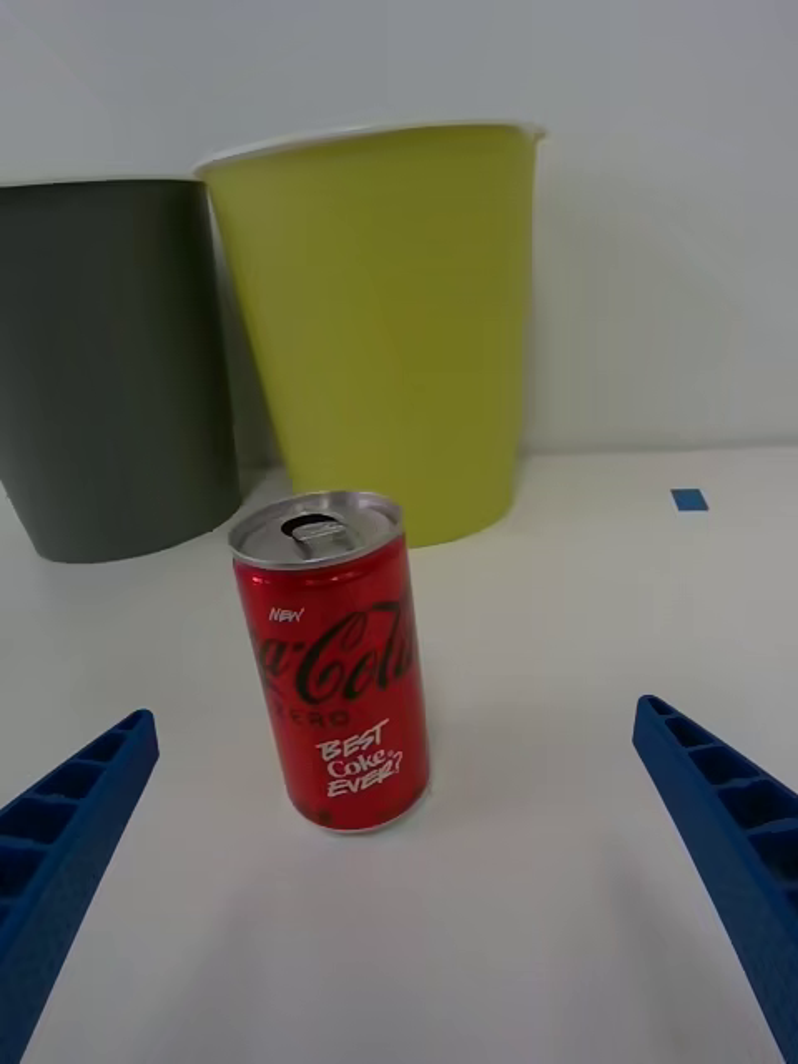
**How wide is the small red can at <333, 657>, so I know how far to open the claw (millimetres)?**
48 millimetres.

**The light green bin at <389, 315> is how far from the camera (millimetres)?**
343 millimetres.

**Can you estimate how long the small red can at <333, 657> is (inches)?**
4.4 inches.

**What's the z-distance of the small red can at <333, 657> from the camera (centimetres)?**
18.2 centimetres.

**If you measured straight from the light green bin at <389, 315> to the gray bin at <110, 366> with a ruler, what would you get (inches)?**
6.9 inches.

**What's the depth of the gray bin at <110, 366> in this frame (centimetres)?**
39.0 centimetres.

